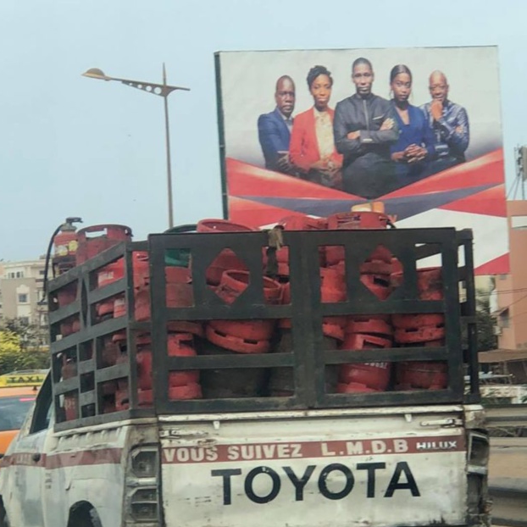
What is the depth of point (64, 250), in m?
8.336
